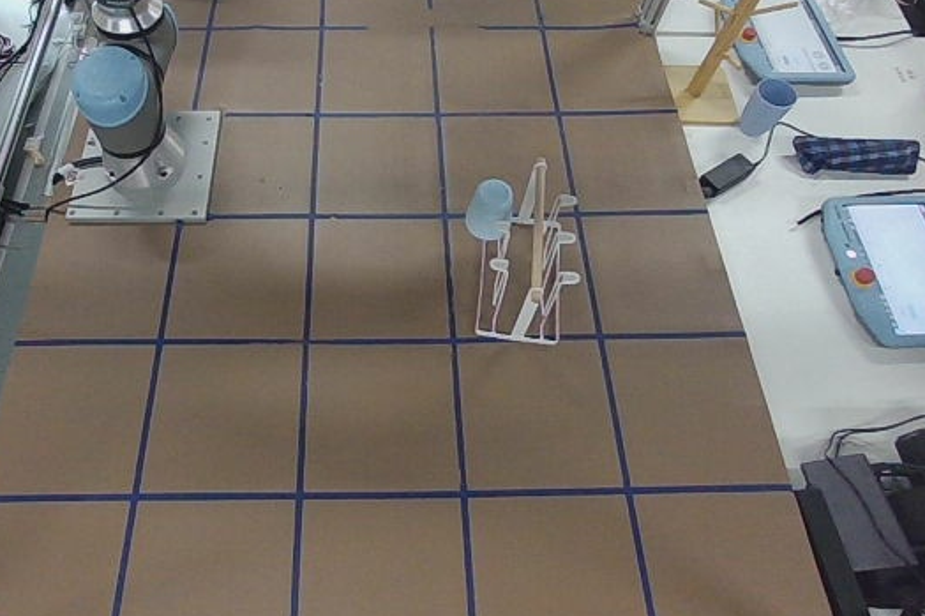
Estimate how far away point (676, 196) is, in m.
1.191
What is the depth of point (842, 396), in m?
1.088
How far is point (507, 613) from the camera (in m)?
0.870
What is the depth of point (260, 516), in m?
0.931
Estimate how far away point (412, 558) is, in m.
0.904
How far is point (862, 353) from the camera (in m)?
1.123
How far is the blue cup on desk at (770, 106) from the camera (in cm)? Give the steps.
Physical size ~ 11.9 cm
Edges: (757, 134), (782, 79)
Size in pixels = sqrt((782 - 757)**2 + (134 - 79)**2) = 60 px
Focal length ~ 650 px
Distance from the camera = focal length * physical size / size in pixels = 650 * 11.9 / 60 = 128.9 cm
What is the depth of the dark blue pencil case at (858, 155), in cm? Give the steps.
Physical size ~ 23.6 cm
Edges: (797, 155), (918, 155)
Size in pixels = 918 - 797 = 121 px
Distance from the camera = focal length * physical size / size in pixels = 650 * 23.6 / 121 = 126.8 cm
